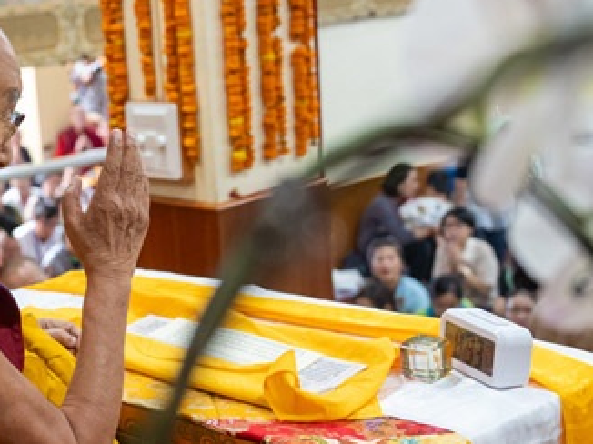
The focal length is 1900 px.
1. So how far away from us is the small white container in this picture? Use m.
2.49 m
